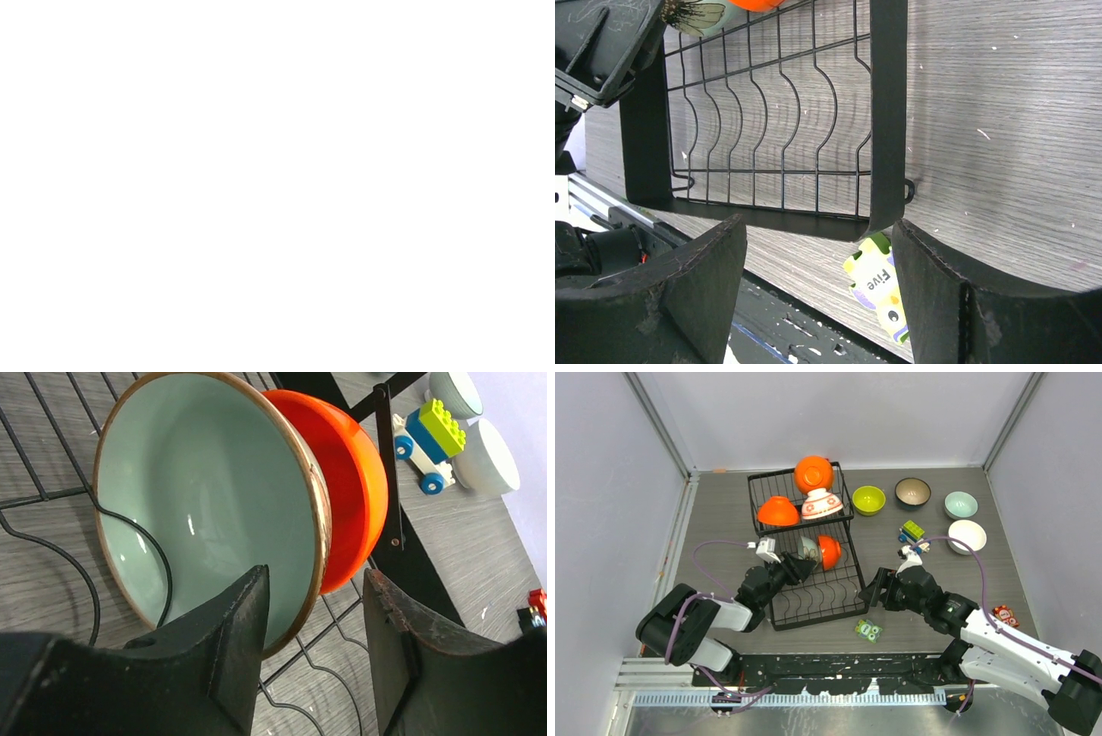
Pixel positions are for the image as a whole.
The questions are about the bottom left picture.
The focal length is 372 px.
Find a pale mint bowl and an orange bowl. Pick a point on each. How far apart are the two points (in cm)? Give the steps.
Pale mint bowl: pixel (207, 488), depth ≈ 17.2 cm
Orange bowl: pixel (351, 480), depth ≈ 17.0 cm
Offset across the image ≈ 6.7 cm
Depth offset = 17.2 - 17.0 = 0.2 cm
Distance = √(offset across the image² + depth offset²) = √(6.7² + 0.2²) = 6.7 cm
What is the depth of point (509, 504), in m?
0.71
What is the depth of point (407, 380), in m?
0.23
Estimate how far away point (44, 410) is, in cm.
18.7
